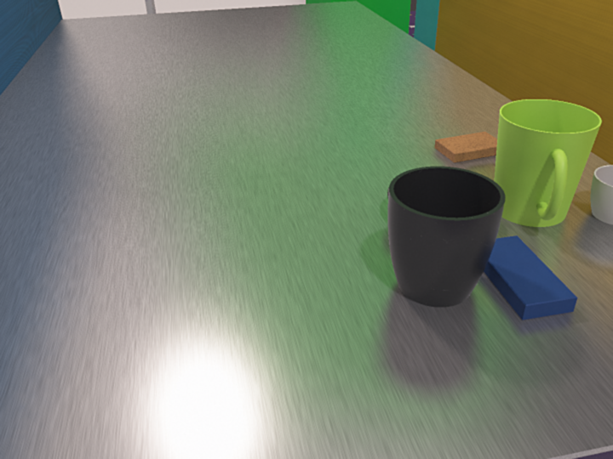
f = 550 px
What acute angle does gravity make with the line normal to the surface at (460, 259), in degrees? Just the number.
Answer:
85
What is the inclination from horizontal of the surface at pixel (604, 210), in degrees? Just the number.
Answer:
76
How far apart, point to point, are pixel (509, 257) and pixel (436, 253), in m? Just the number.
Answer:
0.106
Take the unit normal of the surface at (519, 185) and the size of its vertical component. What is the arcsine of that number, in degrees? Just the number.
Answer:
5
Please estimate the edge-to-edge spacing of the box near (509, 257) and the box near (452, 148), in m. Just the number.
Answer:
0.186
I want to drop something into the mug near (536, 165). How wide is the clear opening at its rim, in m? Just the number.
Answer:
0.087
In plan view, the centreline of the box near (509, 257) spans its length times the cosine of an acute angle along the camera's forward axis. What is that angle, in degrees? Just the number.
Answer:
11
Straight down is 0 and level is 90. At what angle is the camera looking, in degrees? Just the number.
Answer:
58
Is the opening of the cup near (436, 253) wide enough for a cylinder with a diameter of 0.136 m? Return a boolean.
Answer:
False
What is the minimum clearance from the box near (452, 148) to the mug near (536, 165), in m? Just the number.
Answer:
0.085
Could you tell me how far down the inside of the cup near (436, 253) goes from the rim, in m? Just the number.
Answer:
0.087
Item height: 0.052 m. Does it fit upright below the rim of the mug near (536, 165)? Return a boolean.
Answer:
True
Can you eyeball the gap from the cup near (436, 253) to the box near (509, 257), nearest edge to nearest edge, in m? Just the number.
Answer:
0.012
